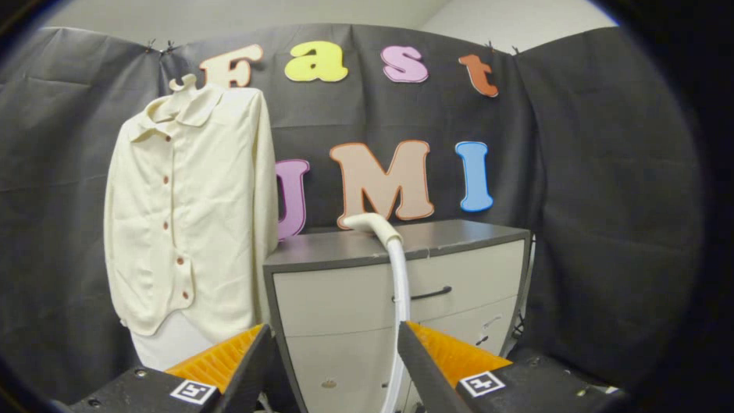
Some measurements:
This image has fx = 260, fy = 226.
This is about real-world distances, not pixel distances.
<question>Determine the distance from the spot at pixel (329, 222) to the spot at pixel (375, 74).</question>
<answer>Approximately 66.1 centimetres.</answer>
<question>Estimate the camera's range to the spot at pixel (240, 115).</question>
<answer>Approximately 43.0 centimetres.</answer>
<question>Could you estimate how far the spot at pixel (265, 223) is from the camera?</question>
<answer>Approximately 44.3 centimetres.</answer>
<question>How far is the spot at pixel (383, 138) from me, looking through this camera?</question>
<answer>Approximately 85.8 centimetres.</answer>
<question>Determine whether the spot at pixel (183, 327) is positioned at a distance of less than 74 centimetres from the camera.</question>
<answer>Yes.</answer>
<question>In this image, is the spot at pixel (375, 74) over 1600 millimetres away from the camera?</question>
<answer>No.</answer>
